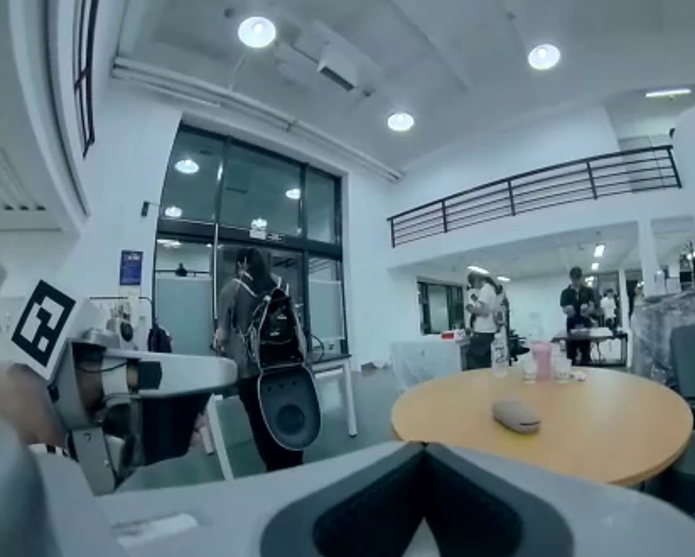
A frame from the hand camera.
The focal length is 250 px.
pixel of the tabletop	(x=608, y=429)
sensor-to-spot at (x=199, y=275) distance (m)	4.02
